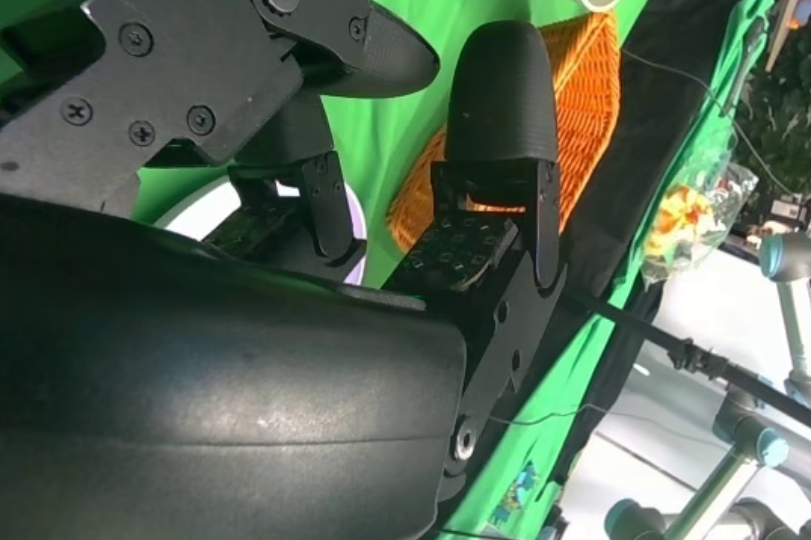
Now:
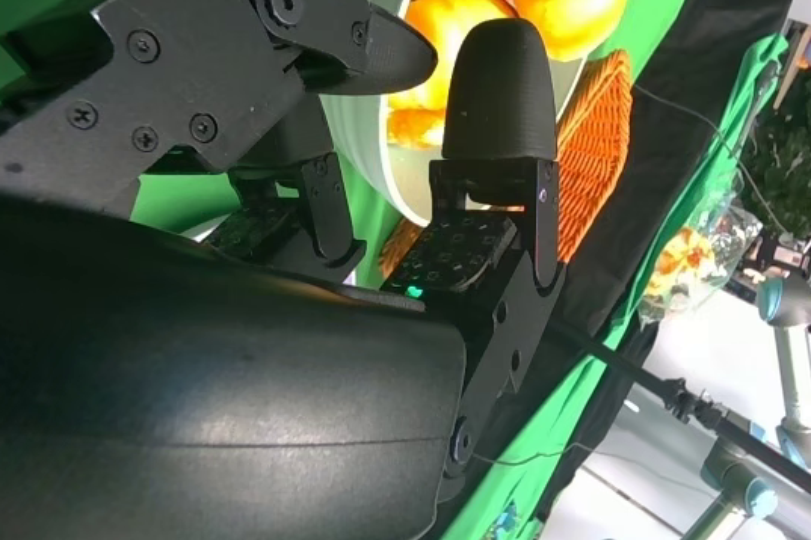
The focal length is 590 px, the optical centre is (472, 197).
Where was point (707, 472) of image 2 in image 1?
[718, 427]
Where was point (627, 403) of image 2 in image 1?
[637, 367]
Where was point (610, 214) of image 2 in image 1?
[608, 174]
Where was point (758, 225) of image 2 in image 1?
[754, 179]
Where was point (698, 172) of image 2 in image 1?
[691, 132]
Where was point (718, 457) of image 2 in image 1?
[728, 412]
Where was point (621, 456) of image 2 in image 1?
[634, 415]
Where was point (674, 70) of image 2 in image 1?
[662, 33]
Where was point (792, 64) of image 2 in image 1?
[782, 25]
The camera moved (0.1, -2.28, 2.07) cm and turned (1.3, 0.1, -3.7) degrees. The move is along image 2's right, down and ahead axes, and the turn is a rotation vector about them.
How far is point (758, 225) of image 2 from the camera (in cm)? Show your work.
Same point in image 1: (754, 179)
Lens distortion: small
With the camera's turn undone = (754, 179) rotated by (-1.3, -0.1, 3.7) degrees = (753, 211)
Parallax in y = 211 - 225 = -14 px
Pixels from centre = 211 - 197 = 14 px
Depth = (focal length × move down - pixels from centre × move ahead) / parallax = (590 × (-2.28) - 14 × 2.07) / (-14) = (-1345.2 - 28.98) / (-14) = -1374.18 / (-14) = 98.2 cm
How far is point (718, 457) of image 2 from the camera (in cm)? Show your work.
Same point in image 1: (728, 412)
Lens distortion: small
With the camera's turn undone = (728, 412) rotated by (-1.3, -0.1, 3.7) degrees = (714, 443)
Parallax in y = 443 - 457 = -14 px
Pixels from centre = 443 - 197 = 246 px
Depth = (focal length × move down - pixels from centre × move ahead) / parallax = (590 × (-2.28) - 246 × 2.07) / (-14) = (-1345.2 - 509.22) / (-14) = -1854.42 / (-14) = 132.5 cm
